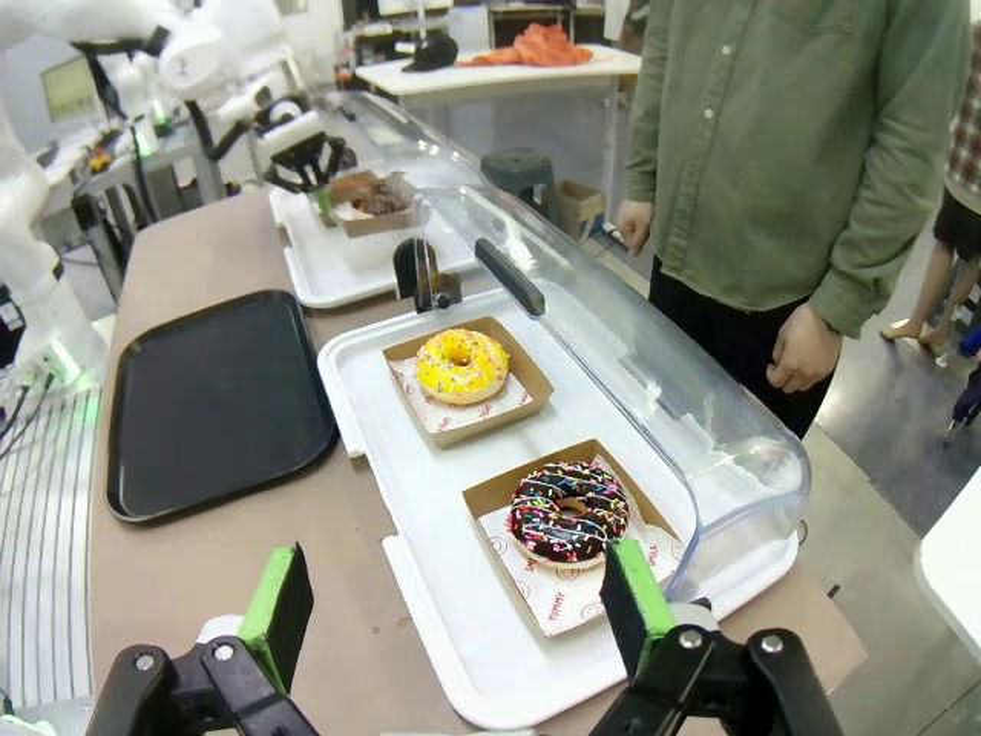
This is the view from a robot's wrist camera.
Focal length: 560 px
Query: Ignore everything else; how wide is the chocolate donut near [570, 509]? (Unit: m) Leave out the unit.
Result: 0.092
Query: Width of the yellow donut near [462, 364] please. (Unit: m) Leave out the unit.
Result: 0.091
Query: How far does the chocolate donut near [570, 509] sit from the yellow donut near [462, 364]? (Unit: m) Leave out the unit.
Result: 0.214
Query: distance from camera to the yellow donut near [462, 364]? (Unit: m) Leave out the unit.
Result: 0.569
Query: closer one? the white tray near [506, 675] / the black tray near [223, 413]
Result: white tray
